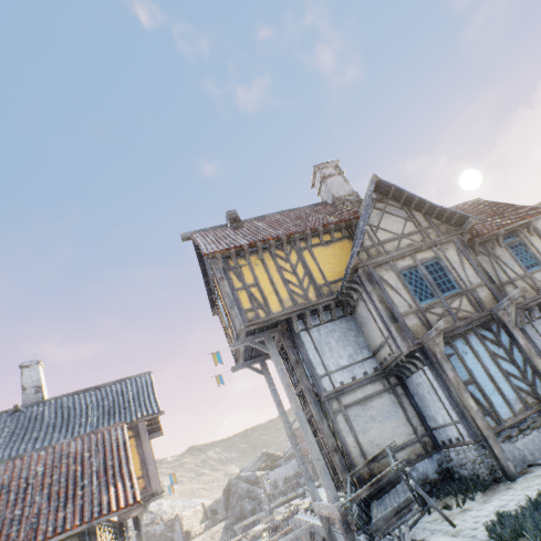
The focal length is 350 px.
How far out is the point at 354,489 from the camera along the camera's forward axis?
352 inches

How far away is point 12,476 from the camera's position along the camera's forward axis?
11401mm

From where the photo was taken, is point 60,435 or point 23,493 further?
point 60,435

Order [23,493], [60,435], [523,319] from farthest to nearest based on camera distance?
1. [60,435]
2. [523,319]
3. [23,493]

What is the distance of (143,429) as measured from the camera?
1654cm

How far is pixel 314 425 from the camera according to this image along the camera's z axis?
13.1 metres

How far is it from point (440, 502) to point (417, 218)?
29.9 feet

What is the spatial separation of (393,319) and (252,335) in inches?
193

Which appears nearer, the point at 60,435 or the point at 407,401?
the point at 407,401

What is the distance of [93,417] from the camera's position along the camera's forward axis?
1683 centimetres

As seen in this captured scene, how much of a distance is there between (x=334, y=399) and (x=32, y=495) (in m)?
9.59

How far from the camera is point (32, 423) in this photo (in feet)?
54.8

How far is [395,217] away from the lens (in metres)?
12.7

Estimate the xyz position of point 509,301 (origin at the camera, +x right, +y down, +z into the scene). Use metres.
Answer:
(7.03, 0.91, 9.81)

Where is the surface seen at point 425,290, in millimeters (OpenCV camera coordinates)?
(5070, 662, 11111)

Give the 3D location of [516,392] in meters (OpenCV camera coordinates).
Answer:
(7.19, 3.55, 9.56)

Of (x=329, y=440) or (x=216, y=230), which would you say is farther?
(x=216, y=230)

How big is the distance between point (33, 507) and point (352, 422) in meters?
9.69

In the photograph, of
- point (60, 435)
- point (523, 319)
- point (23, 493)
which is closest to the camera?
point (23, 493)

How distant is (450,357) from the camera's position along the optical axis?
10.1 m

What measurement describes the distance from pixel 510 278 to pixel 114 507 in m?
15.2

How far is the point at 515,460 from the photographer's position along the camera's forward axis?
28.2 feet

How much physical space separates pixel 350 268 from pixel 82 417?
14426mm
